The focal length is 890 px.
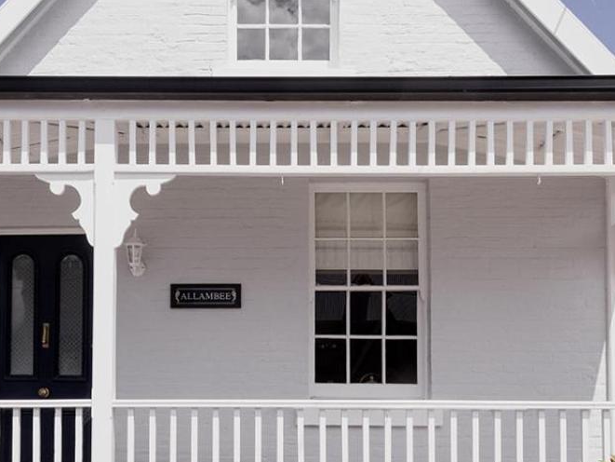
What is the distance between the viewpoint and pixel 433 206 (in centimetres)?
827

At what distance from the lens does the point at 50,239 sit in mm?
8398

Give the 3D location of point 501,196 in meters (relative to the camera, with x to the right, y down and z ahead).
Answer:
(1.79, -0.33, 8.27)

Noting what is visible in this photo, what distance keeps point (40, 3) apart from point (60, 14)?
0.30 meters

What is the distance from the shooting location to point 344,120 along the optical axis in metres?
6.53

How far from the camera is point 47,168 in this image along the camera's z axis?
6.38 m

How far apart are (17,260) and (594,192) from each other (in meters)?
5.42

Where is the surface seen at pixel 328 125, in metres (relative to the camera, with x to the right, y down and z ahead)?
(0.16, -0.80, 6.75)

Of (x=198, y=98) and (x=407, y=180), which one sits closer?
(x=198, y=98)

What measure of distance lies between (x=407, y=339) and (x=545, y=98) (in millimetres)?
2800

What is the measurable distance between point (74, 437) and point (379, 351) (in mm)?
2809

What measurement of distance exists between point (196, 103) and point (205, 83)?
0.64ft

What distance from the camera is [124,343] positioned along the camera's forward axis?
819 centimetres

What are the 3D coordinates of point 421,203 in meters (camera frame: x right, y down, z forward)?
(1.05, -0.26, 8.33)

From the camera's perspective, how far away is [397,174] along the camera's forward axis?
6.64 m

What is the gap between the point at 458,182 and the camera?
325 inches

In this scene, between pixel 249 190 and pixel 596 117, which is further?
pixel 249 190

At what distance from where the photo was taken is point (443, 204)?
27.1 feet

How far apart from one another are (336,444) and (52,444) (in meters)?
2.60

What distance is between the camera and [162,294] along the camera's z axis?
824cm

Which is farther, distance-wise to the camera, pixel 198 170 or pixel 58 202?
pixel 58 202
